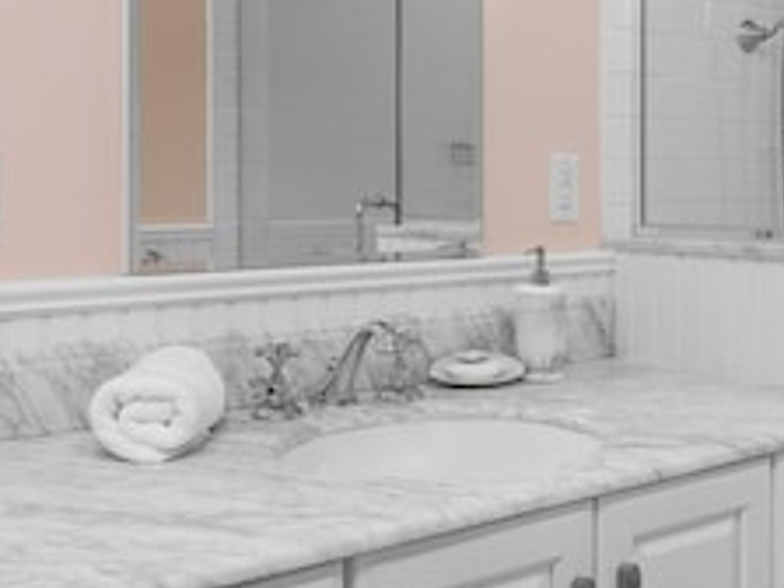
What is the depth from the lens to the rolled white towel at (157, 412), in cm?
140.1
